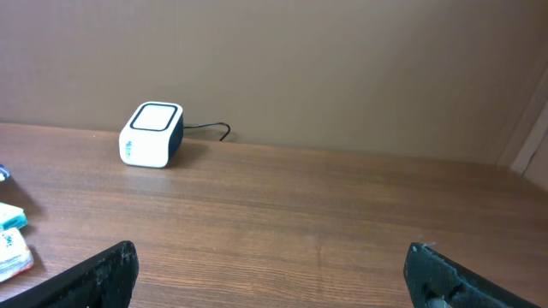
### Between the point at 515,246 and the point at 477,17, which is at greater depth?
The point at 477,17

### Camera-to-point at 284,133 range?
0.641 meters

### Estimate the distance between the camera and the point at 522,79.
0.573 meters

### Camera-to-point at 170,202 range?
0.417 meters

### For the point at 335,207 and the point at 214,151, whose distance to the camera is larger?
The point at 214,151

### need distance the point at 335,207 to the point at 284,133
0.248 meters

